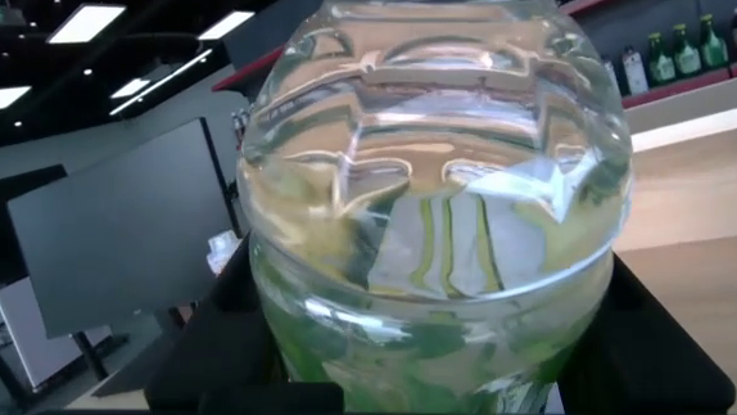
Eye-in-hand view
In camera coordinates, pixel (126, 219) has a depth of 78 centimeters.
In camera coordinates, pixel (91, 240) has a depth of 83 centimeters.
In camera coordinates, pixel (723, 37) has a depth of 155 centimeters.
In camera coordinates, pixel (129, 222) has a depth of 78 centimeters.
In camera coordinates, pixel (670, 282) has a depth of 44 centimeters.
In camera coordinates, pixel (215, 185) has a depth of 68 centimeters.
